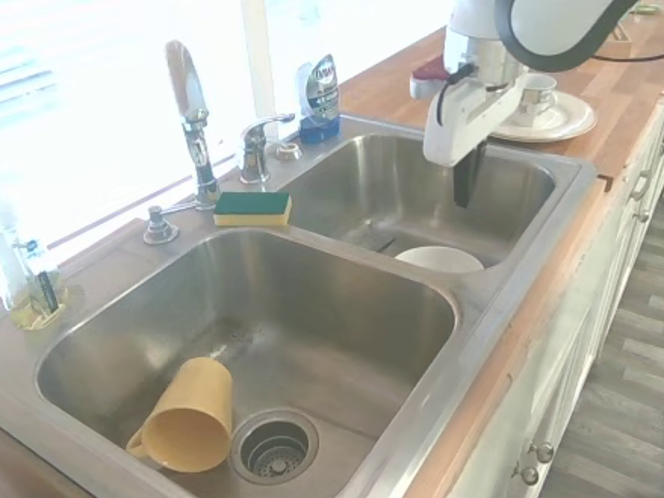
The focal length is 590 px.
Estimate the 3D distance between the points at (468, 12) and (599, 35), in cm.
16.0
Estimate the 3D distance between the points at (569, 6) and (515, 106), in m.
0.279
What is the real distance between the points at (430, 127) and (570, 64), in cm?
16.0
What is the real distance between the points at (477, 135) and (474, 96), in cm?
5.8
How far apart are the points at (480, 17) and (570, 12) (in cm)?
13.9
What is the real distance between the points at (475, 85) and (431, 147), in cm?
8.1
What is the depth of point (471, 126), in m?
0.648
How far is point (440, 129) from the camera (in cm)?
61.9
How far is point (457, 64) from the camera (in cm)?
63.4
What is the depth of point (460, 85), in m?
0.623
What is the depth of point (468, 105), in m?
0.620
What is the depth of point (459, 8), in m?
0.612
